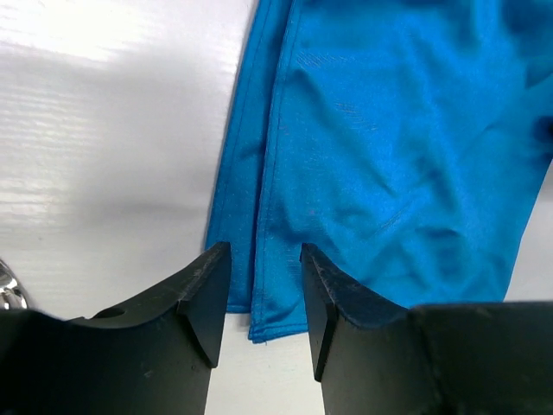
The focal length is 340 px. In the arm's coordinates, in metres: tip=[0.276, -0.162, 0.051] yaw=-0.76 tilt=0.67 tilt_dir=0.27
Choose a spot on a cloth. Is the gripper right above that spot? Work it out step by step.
Cloth: pixel (396, 140)
Where the gripper would land: (239, 218)
Offset right in the image ≈ 0.101 m
Offset up in the image ≈ 0.038 m
Image right, in the arm's axes = (cos(yaw), sin(yaw)) = (cos(-0.76), sin(-0.76)) = (0.725, -0.689)
Image up, in the arm's axes = (-sin(yaw), cos(yaw)) = (0.689, 0.725)
Move = offset right × image right + offset up × image up = 0.101 × (0.725, -0.689) + 0.038 × (0.689, 0.725) = (0.099, -0.042) m
Target = tip + move = (0.276, -0.162) + (0.099, -0.042) = (0.375, -0.204) m
Length of the move = √(0.099² + (-0.042)²) = 0.108 m
Lined up (within 0.02 m)? 0.108 ≥ 0.02, so no
